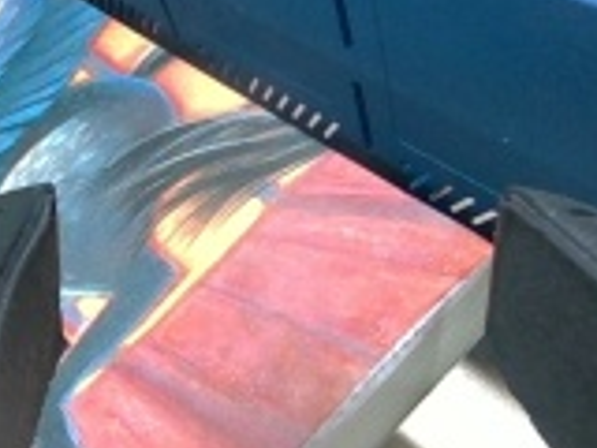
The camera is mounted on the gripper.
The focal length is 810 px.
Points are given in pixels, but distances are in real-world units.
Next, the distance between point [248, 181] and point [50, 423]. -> Around 5.4 centimeters.
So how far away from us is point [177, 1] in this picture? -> Around 23.9 centimeters.
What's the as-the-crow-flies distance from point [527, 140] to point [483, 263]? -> Around 4.4 centimeters.
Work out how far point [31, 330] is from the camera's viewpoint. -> Around 8.5 centimeters.
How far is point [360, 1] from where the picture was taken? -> Around 17.0 centimeters.
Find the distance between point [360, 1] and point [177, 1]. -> Around 8.7 centimeters.
